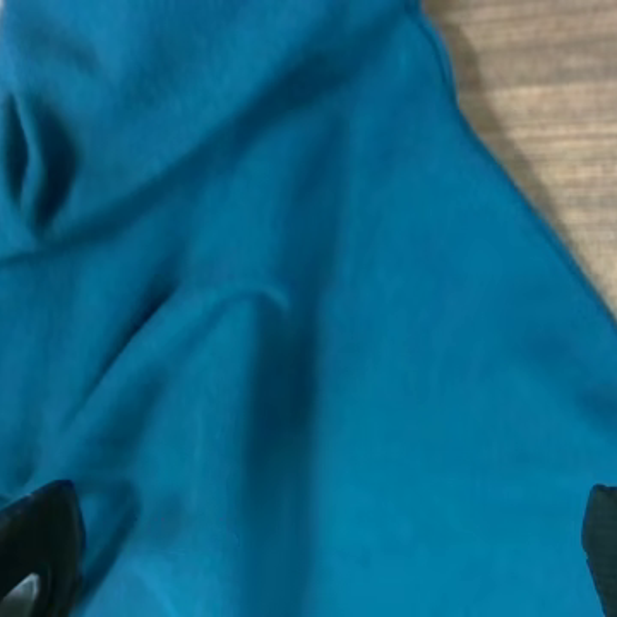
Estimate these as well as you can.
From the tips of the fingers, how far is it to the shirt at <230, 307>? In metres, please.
0.124
